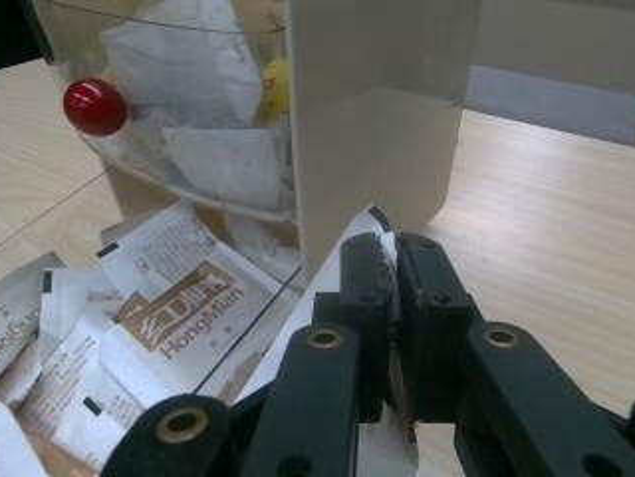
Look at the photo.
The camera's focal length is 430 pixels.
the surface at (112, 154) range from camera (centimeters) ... 17.4
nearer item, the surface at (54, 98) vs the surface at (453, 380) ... surface at (453, 380)
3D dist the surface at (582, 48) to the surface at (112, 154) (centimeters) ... 126.4
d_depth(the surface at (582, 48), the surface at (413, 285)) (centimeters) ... 98.5
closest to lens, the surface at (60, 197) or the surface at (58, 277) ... surface at (58, 277)
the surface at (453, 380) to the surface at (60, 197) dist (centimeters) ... 35.3
